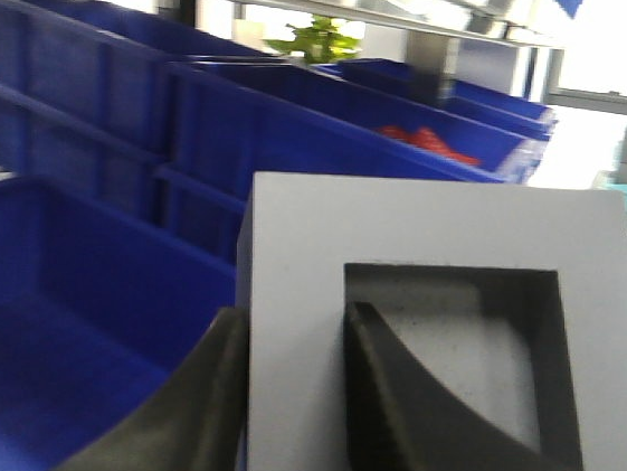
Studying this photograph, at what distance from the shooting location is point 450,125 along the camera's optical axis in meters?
1.07

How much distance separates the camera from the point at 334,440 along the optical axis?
10.8 cm

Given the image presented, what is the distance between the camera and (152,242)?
1.939 feet

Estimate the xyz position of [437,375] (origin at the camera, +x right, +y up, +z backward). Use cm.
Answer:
(2.9, -3.3, -13.4)

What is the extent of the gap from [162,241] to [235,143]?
0.20 metres

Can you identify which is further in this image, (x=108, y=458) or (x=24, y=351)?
(x=24, y=351)

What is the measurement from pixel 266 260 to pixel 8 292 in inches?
26.18

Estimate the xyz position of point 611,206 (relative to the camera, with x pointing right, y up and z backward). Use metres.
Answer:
(0.062, 0.006, -0.118)

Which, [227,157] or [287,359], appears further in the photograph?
[227,157]

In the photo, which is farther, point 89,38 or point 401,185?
point 89,38

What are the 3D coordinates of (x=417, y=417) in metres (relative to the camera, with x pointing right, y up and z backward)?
(0.014, -0.025, -0.078)

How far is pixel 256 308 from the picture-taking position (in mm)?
106

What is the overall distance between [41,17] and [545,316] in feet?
2.97

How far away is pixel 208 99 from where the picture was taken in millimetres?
725

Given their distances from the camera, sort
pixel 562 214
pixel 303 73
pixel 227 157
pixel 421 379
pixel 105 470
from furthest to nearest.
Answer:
pixel 303 73, pixel 227 157, pixel 562 214, pixel 421 379, pixel 105 470

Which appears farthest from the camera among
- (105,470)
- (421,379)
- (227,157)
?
(227,157)

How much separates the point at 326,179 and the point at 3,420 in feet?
1.71

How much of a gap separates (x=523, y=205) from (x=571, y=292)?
0.064 ft

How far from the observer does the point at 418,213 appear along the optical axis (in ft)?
0.38

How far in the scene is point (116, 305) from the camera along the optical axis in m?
0.63

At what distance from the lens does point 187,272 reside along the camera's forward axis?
570mm

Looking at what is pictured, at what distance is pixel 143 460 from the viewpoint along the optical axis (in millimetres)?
66

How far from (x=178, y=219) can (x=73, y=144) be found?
0.769ft
